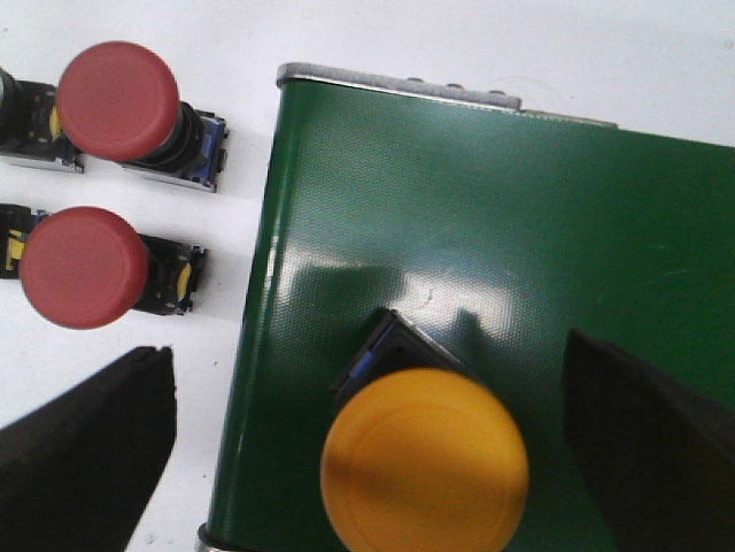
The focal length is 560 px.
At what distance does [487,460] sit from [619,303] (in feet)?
0.30

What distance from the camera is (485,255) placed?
0.18 meters

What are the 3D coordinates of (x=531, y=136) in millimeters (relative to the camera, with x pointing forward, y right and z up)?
(184, 53, 37)

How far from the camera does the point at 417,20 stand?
259 mm

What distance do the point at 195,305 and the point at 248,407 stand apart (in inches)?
3.31

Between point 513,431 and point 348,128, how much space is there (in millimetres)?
108

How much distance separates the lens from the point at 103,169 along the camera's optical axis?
251 mm

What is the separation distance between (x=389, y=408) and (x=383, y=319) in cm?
6.1

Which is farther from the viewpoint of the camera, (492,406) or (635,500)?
(492,406)

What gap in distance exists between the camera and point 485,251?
18.2cm

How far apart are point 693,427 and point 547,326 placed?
11.1cm

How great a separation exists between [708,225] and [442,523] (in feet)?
0.44

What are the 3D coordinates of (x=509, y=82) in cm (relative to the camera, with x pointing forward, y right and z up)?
(25.7, 6.4, 7.6)

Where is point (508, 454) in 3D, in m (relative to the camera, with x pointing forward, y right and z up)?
(0.117, 0.029, -0.042)

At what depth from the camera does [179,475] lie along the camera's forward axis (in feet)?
0.80

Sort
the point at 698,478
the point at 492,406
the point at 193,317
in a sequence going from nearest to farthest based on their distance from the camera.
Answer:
1. the point at 698,478
2. the point at 492,406
3. the point at 193,317

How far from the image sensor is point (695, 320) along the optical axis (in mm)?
181

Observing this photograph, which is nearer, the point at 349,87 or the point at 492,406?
the point at 492,406

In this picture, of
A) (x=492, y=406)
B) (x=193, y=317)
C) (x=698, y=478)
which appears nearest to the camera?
(x=698, y=478)

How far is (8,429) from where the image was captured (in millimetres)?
70

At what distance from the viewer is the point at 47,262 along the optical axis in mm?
174

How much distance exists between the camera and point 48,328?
0.25 meters
